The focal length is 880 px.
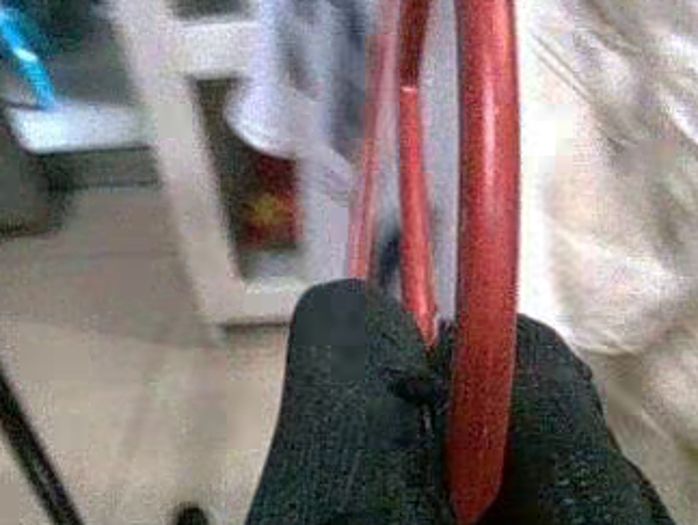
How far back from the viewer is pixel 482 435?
0.07 metres

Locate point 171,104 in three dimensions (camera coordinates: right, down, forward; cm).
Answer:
(-19.6, -17.5, 97.9)

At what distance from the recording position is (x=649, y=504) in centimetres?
6.7

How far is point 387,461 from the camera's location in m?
0.07

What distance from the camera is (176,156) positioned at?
1.01 meters

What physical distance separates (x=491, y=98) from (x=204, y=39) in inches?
35.92

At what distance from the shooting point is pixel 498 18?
7.2 centimetres

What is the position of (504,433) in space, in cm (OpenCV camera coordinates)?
(1.2, 1.3, 6.7)

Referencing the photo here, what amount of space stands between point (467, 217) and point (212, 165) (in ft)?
3.26

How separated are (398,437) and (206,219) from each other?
1.02 meters

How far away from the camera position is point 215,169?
104.9cm

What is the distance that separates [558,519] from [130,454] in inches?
42.99

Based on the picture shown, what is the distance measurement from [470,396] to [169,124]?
37.91 inches

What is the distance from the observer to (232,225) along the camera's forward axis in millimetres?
1116

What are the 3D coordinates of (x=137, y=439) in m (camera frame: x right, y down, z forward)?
(-0.266, 0.222, 1.109)

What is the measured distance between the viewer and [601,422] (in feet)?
0.23

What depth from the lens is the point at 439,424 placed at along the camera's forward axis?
0.07 m
